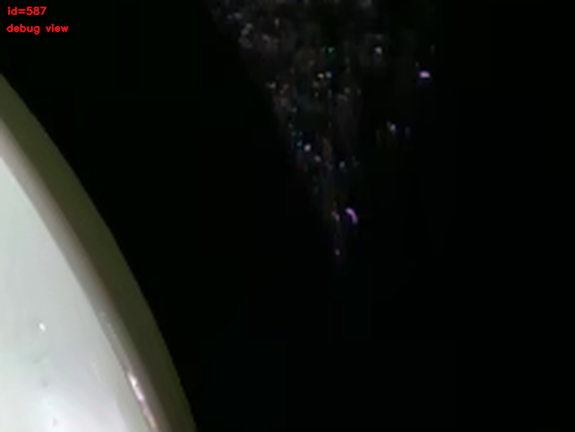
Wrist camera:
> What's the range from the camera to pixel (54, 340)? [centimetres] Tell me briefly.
Close to 9.0 centimeters.
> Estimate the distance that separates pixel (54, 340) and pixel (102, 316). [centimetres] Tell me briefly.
Somewhere around 0.8 centimeters.
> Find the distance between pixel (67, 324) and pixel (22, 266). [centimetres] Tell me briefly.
Just about 0.8 centimeters.
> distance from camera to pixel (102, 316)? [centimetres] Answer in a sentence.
It's 8.6 centimeters away.
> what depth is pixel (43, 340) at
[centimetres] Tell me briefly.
9.0 centimeters, roughly.
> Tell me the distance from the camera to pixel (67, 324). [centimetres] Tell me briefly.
8.8 centimeters, roughly.
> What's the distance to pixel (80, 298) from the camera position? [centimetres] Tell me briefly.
Maybe 8.7 centimeters.
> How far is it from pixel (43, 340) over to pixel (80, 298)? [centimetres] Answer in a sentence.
I get 0.8 centimeters.
